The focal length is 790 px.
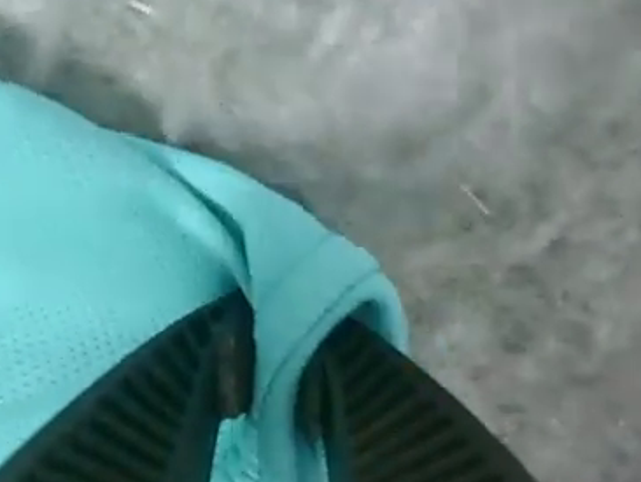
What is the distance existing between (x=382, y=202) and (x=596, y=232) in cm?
3.4

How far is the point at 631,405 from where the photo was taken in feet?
0.451

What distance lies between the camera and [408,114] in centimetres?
11.8

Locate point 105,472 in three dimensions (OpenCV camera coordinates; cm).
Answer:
(-2.4, 2.6, 9.3)

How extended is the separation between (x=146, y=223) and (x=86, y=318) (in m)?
0.019

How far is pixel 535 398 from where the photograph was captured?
0.137m

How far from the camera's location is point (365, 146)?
0.388ft

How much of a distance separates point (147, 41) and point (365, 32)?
0.031 metres

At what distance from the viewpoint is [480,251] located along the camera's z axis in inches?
4.99

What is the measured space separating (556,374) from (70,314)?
8.0cm

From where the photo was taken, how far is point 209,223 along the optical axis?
4.90 inches

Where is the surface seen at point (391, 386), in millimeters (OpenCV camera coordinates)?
(10, 20, 111)

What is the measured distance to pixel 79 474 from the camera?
0.091m

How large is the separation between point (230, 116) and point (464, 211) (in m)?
0.039

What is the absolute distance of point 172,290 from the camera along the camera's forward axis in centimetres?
12.8

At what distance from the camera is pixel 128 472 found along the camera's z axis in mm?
93

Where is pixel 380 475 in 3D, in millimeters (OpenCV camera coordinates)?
(7, 27, 96)
